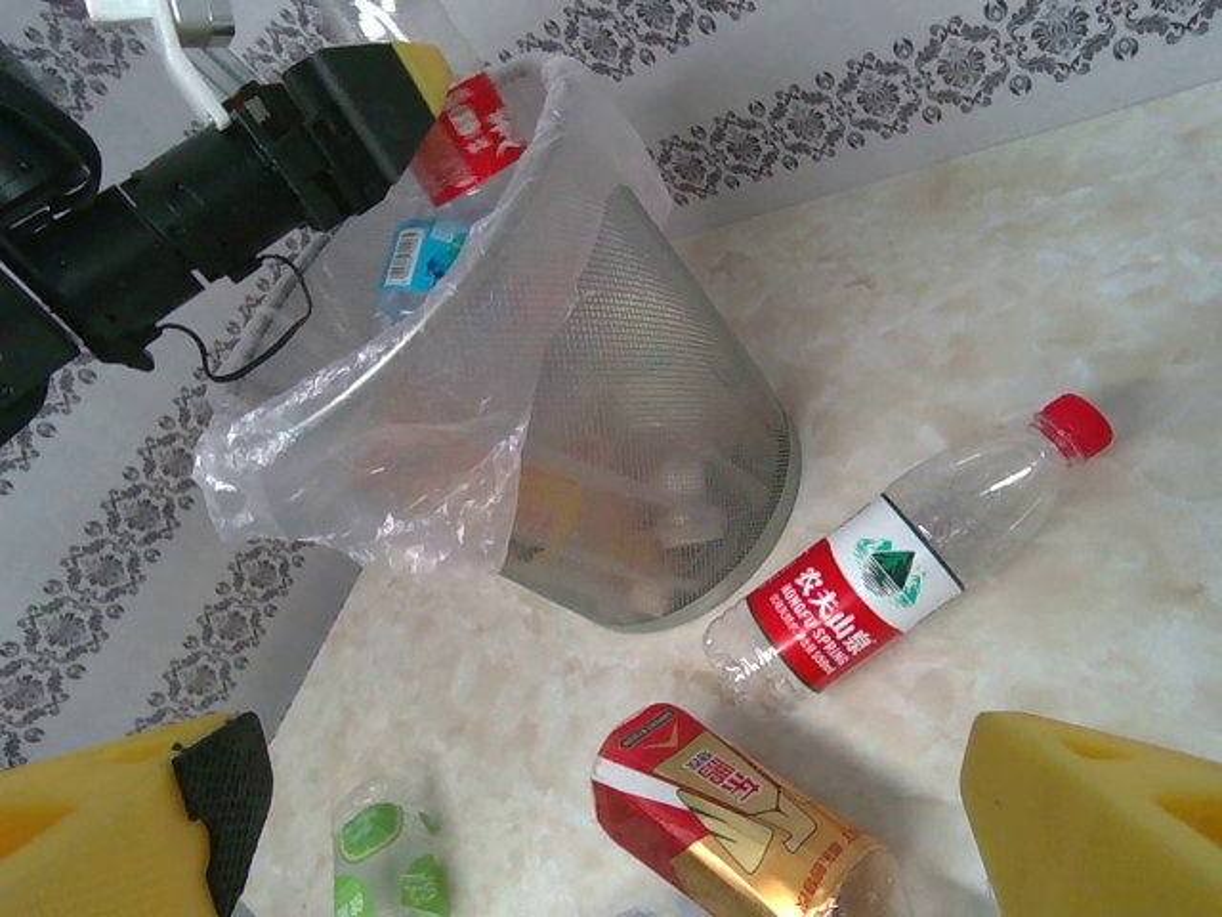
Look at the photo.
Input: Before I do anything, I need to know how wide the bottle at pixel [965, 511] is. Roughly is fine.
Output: About 6 cm
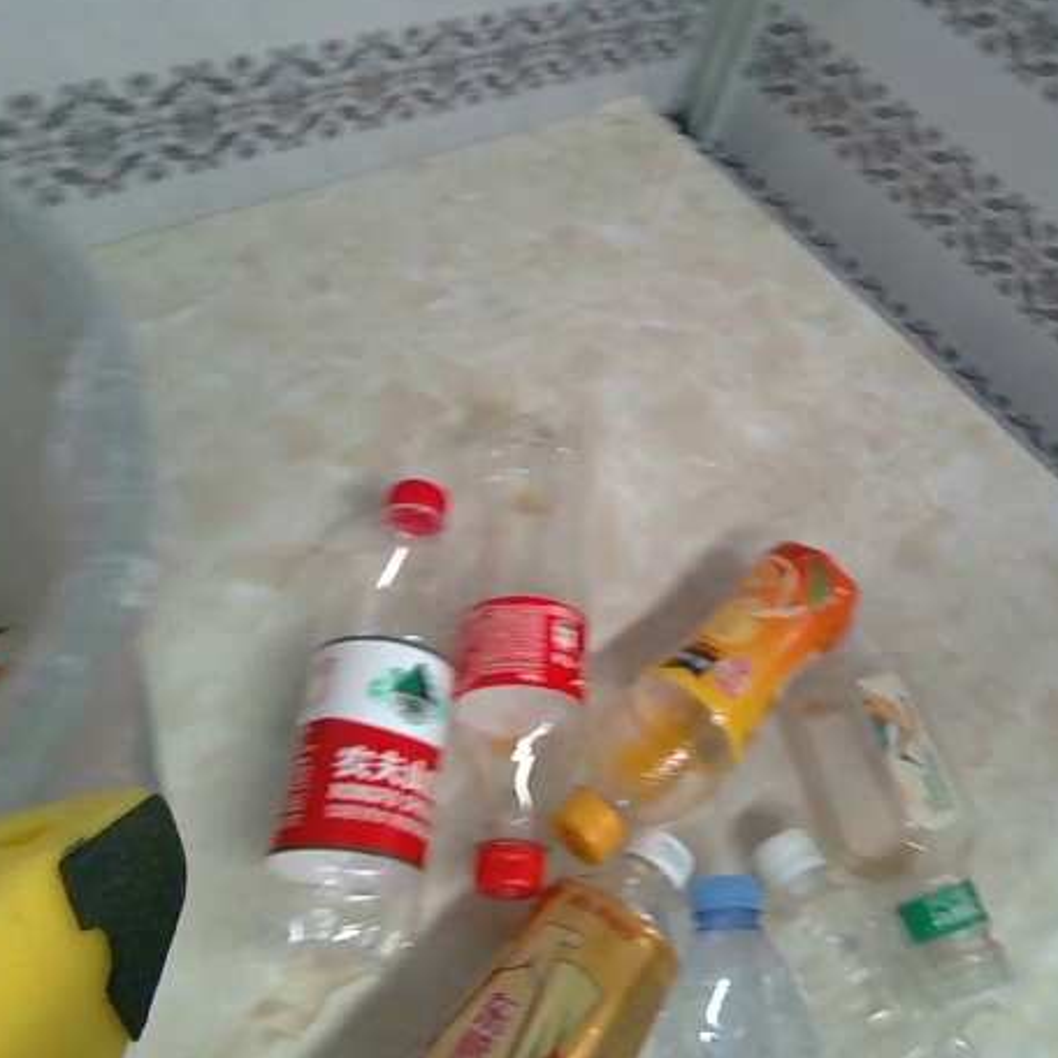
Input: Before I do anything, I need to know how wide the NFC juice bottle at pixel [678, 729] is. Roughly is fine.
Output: About 6 cm
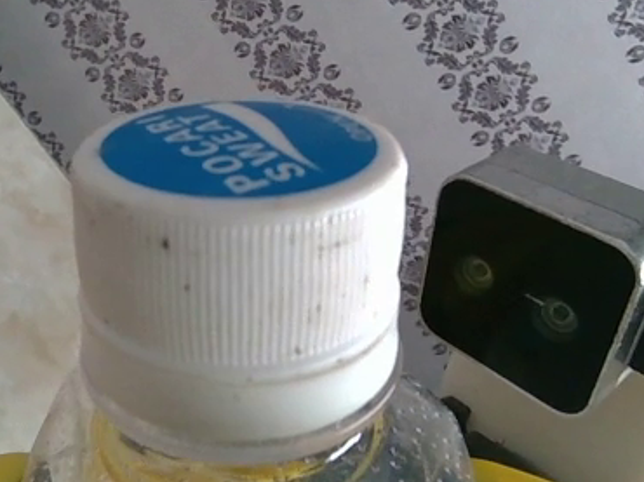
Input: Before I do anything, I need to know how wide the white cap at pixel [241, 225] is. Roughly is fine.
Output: About 3 cm
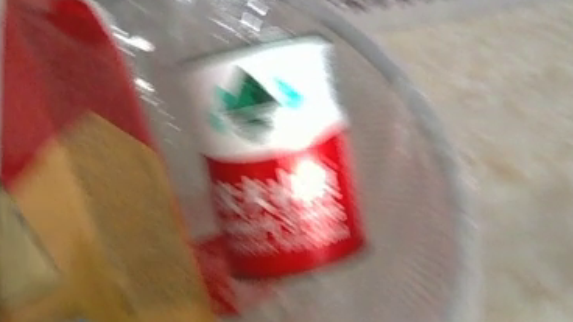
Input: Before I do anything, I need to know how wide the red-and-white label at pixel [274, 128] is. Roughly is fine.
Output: About 6 cm
